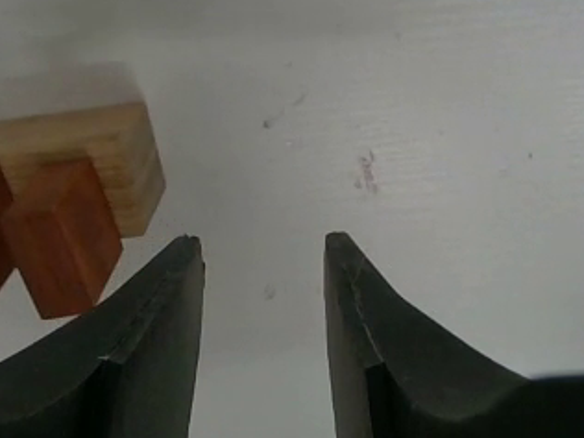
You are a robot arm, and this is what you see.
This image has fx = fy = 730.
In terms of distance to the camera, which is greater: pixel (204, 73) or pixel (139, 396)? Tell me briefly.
pixel (204, 73)
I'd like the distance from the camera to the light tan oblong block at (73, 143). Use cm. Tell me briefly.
The camera is 19.3 cm from the light tan oblong block at (73, 143).
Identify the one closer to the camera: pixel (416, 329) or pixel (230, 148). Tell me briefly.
That would be pixel (416, 329).
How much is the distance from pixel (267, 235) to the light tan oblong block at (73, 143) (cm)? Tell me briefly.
Close to 7.0 cm.
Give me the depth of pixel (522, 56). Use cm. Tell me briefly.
Roughly 20.2 cm.
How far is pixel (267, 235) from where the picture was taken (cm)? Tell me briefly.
Around 23.6 cm.
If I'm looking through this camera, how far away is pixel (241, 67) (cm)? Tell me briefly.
The camera is 20.8 cm from pixel (241, 67).
